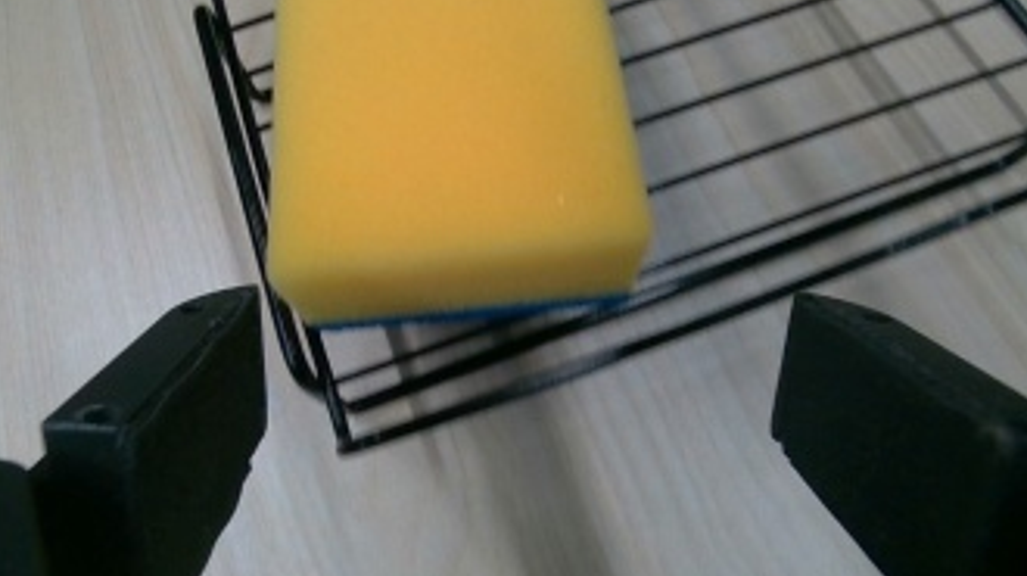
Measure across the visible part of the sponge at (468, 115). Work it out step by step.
Real size ≈ 6.7 cm
Edges: (275, 115), (627, 115)
Size in the image = 627 - 275 = 352 px
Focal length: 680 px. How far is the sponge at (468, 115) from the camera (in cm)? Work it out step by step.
Distance = focal length × real size / size in the image = 680 × 6.7 / 352 = 12.9 cm
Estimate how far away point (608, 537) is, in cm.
16.3
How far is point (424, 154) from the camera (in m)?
0.124
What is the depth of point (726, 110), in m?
0.203
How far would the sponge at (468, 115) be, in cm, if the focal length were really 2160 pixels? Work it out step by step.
Distance = focal length × real size / size in the image = 2160 × 6.7 / 352 = 41.1 cm
